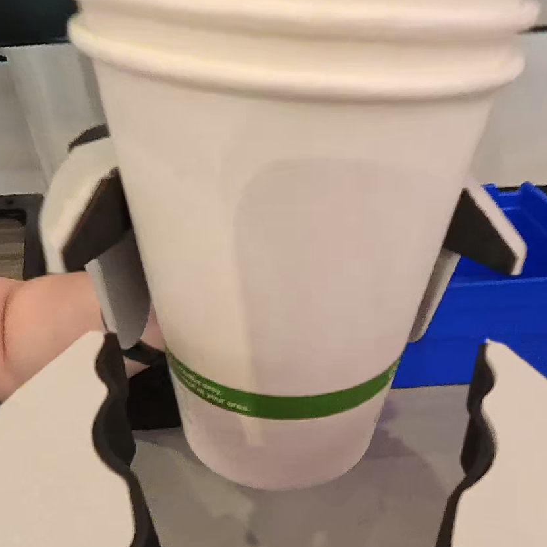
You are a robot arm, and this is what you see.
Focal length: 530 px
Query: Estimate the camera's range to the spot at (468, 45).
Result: 9.1 centimeters
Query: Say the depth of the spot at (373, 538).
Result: 30.4 centimeters
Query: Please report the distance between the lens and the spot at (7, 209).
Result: 181.7 centimeters
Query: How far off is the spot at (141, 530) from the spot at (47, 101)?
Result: 287.0 centimeters
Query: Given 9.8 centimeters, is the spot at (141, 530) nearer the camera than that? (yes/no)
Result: yes
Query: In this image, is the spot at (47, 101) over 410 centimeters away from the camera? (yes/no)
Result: no
